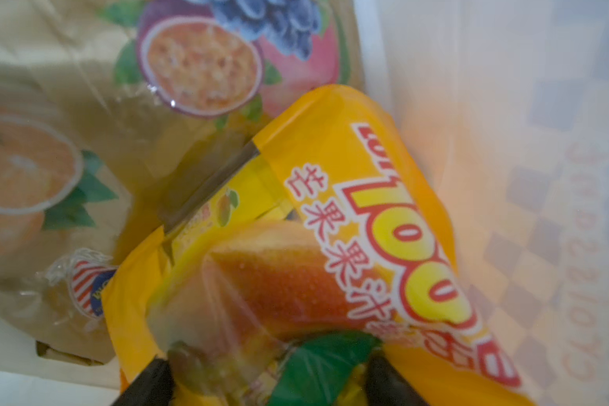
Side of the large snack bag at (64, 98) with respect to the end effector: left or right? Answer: Easy: left.
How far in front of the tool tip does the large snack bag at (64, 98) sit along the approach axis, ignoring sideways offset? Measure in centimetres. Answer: 1.8cm more.
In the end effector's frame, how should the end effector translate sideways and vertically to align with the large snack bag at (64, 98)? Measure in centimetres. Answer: It's 5.4cm left and 8.4cm up in the gripper's frame.
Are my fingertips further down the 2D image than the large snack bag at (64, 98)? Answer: Yes.
